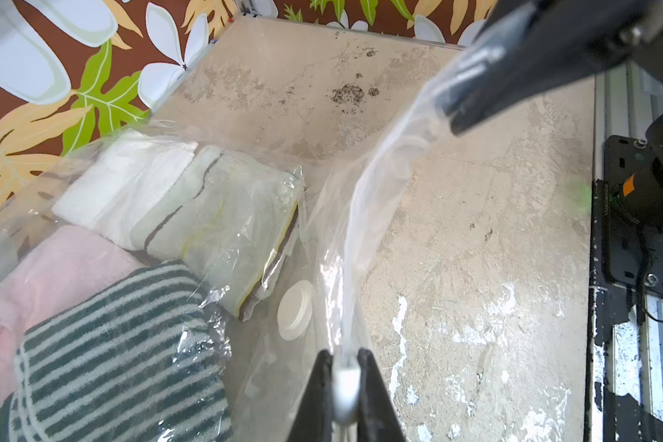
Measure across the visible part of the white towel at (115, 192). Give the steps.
True size ≈ 15.0 cm
Endpoints: (92, 229), (152, 137)
Size in the image = √((152 - 92)² + (229 - 137)²) = 110 px
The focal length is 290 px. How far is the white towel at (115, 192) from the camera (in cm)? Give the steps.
Distance = focal length · true size / size in the image = 290 · 15.0 / 110 = 39.5 cm
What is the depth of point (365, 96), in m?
0.490
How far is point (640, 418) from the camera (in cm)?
26.4
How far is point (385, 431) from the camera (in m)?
0.063
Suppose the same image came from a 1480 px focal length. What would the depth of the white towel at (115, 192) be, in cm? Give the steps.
Distance = focal length · true size / size in the image = 1480 · 15.0 / 110 = 201.8 cm
